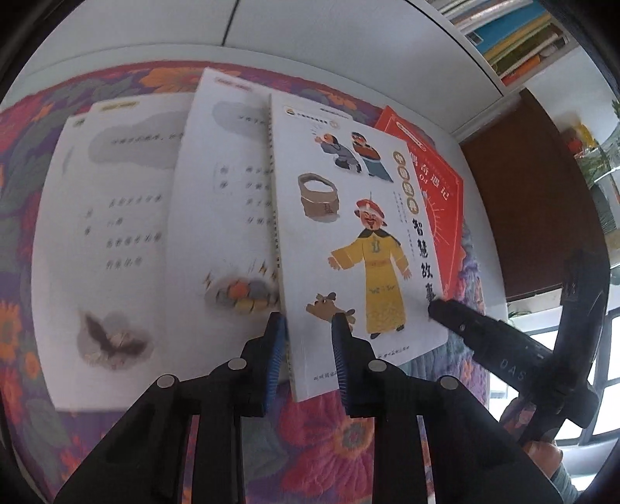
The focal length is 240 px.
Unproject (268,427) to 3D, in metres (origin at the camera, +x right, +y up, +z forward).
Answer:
(-0.023, -0.103, 0.118)

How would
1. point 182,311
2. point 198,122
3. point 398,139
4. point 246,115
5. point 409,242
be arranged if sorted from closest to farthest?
point 182,311, point 198,122, point 246,115, point 409,242, point 398,139

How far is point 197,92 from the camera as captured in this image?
0.137 metres

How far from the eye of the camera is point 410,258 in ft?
0.623

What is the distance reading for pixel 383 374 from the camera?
0.073 metres

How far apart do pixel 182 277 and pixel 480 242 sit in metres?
0.395

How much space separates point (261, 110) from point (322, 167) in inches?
2.81

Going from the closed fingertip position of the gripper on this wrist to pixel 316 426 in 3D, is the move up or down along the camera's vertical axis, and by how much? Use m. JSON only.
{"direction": "down", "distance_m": 0.076}

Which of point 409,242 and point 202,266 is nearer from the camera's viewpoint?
point 202,266

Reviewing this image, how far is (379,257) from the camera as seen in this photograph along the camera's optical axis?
0.173m

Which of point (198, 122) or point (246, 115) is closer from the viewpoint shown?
point (198, 122)

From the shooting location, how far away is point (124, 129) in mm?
114

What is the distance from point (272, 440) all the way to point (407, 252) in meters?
0.176

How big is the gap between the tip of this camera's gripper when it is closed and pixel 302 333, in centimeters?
0.8

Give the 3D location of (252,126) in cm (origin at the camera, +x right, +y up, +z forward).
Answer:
(-4.1, 9.9, 15.5)

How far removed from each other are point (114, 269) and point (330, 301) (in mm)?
130

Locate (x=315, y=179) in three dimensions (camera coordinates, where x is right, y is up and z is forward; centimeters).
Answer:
(0.6, 5.6, 16.2)

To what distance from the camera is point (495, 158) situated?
34.3cm

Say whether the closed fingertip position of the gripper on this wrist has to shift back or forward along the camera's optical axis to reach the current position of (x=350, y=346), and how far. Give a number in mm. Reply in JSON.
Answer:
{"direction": "back", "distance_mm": 35}

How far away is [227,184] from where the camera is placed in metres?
0.135

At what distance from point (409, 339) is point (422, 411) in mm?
116

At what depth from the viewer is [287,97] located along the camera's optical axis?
176mm

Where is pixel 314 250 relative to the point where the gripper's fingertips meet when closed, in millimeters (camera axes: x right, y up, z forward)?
(4, 40, 17)

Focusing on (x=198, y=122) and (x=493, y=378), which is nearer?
(x=198, y=122)

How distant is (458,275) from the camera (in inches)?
9.19

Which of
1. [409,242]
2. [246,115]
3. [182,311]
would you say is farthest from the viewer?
[409,242]

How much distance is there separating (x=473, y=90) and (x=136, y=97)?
0.508 meters
